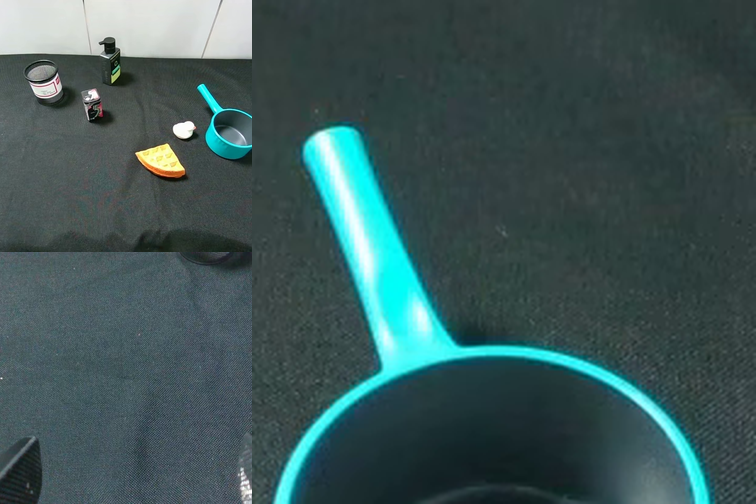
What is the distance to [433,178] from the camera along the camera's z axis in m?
0.556

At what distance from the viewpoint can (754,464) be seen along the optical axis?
46.0cm

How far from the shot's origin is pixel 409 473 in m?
0.433

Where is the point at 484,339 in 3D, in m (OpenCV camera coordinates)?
(-0.007, 0.030, 0.498)

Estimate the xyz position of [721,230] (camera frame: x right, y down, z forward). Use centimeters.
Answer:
(7.9, -0.8, 53.6)

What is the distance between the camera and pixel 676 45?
0.615 m

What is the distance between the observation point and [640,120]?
0.581 meters

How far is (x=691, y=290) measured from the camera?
0.514 metres

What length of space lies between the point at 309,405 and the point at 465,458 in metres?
0.065

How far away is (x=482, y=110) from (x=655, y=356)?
14.1cm

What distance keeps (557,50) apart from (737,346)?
17.3cm

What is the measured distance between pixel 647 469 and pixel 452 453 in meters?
0.061

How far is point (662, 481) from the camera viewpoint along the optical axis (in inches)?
15.95

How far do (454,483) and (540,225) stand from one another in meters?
0.126

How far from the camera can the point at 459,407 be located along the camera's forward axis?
0.424 meters

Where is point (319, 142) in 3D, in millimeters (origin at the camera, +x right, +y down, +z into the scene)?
(-56, -33, 452)

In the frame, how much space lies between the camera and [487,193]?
55.0 cm
